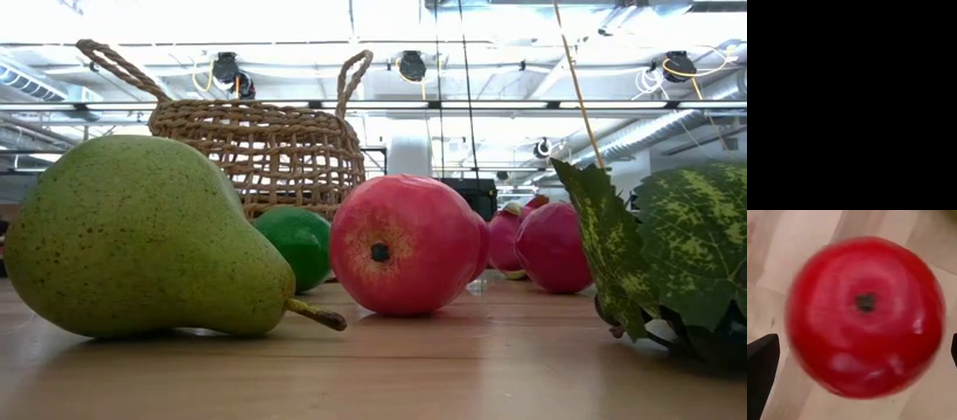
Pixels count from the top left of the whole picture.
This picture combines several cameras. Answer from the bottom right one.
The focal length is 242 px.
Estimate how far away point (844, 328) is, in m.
0.088
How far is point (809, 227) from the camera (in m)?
0.163
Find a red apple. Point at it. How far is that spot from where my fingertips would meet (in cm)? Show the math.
Where the fingertips would meet: pixel (863, 346), depth ≈ 11.0 cm
Red apple: pixel (865, 317), depth ≈ 8.8 cm
Forward = object depth - fingertip depth = 8.8 - 11.0 = -2.2 cm
Right of the fingertips ≈ -0.1 cm
Down from the fingertips ≈ -1.4 cm
Straight-line distance = sqrt(forward^2 + right^2 + down^2) = sqrt((-2.2)^2 + (-0.1)^2 + (-1.4)^2) = 2.6 cm
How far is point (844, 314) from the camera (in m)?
0.088
